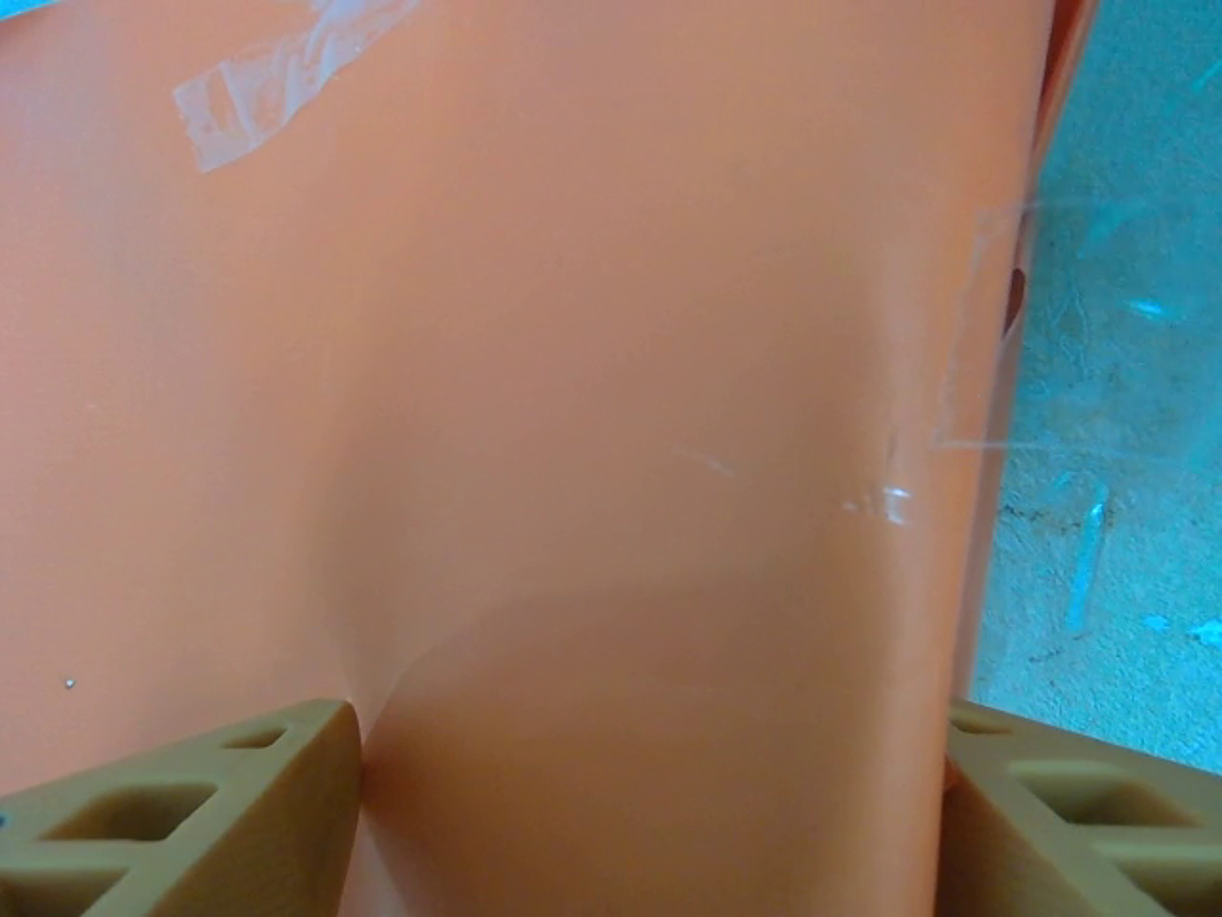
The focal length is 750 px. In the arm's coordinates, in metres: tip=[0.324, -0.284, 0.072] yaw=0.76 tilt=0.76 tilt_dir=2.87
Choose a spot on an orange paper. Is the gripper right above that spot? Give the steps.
Orange paper: pixel (571, 381)
Spot straight below the gripper: (609, 725)
Error right in the image ≈ 0.004 m
Error up in the image ≈ 0.039 m
Image right, in the arm's axes = (cos(yaw), sin(yaw)) = (cos(0.76), sin(0.76)) = (0.725, 0.689)
Image up, in the arm's axes = (-sin(yaw), cos(yaw)) = (-0.689, 0.725)
Move = error right × image right + error up × image up = 0.004 × (0.725, 0.689) + 0.039 × (-0.689, 0.725) = (-0.024, 0.031) m
Target = tip + move = (0.324, -0.284) + (-0.024, 0.031) = (0.300, -0.253) m
Distance to move = √((-0.024)² + 0.031²) = 0.039 m
Lined up (within 0.02 m)? 0.039 ≥ 0.02, so no
